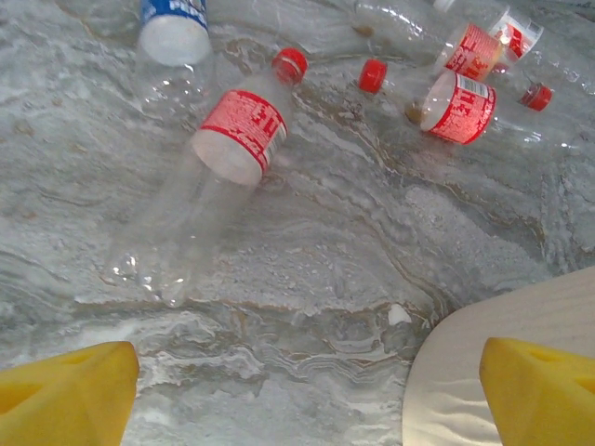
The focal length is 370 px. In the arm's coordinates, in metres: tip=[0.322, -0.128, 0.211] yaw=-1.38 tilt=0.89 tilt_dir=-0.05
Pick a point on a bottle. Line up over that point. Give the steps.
Bottle: at (160, 253)
Spot straight below the gripper: (234, 373)
Offset right in the image ≈ -0.062 m
Offset up in the image ≈ 0.083 m
Image right, in the arm's axes = (cos(yaw), sin(yaw)) = (cos(-1.38), sin(-1.38)) = (0.190, -0.982)
Image up, in the arm's axes = (-sin(yaw), cos(yaw)) = (0.982, 0.190)
Move = offset right × image right + offset up × image up = -0.062 × (0.190, -0.982) + 0.083 × (0.982, 0.190) = (0.070, 0.077) m
Target = tip + move = (0.322, -0.128) + (0.070, 0.077) = (0.392, -0.051) m
Distance to move = √(0.070² + 0.077²) = 0.104 m
Lined up to begin with (within 0.02 m)? 0.104 ≥ 0.02, so no
